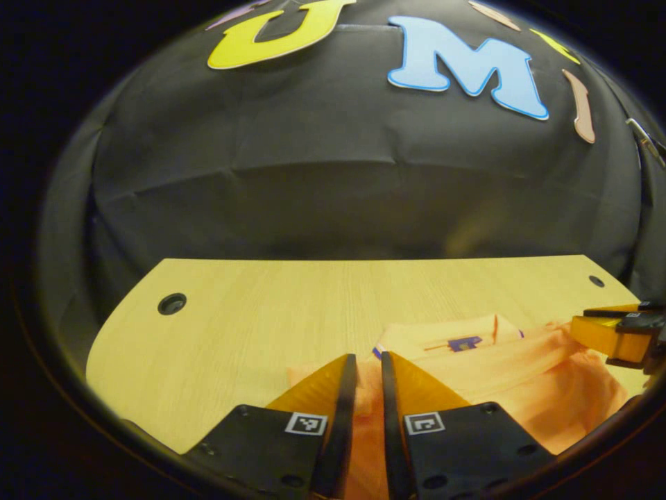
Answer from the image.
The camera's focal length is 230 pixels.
- measured depth of the point at x=471, y=255: 42.9 cm
- distant one of the point at x=376, y=160, the point at x=501, y=289: The point at x=376, y=160
- the point at x=253, y=105 depth value: 34.2 cm
